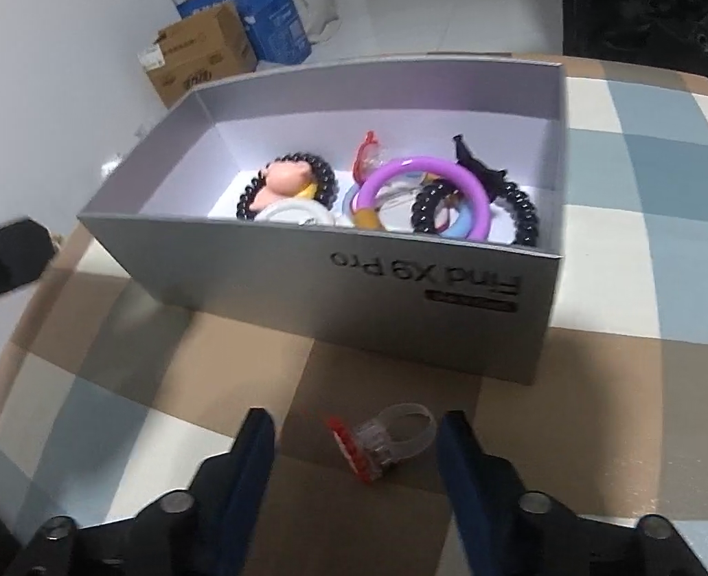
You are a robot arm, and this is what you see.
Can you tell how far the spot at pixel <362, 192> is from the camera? 161 mm.
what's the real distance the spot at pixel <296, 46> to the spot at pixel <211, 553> 1479 mm.
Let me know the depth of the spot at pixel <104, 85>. 904 mm.
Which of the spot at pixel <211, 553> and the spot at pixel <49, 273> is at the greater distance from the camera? The spot at pixel <49, 273>.
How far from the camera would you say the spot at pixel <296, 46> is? 1252 mm.
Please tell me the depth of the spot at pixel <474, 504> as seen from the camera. 75 mm.
